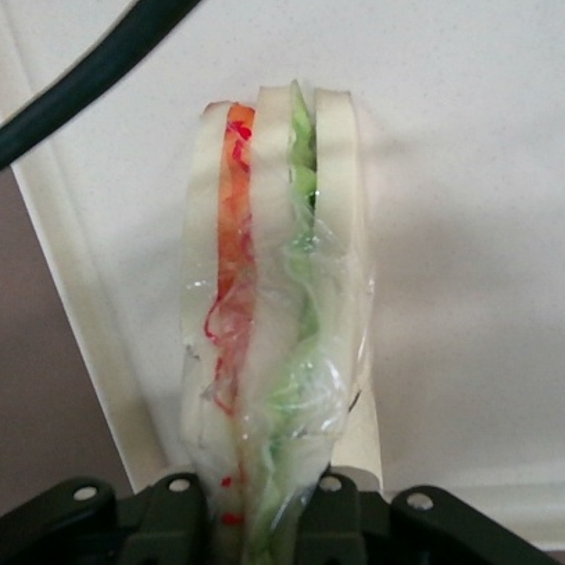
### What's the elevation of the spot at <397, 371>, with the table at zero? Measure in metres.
0.000

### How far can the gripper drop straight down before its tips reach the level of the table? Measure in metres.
0.044

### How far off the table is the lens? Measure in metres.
0.178

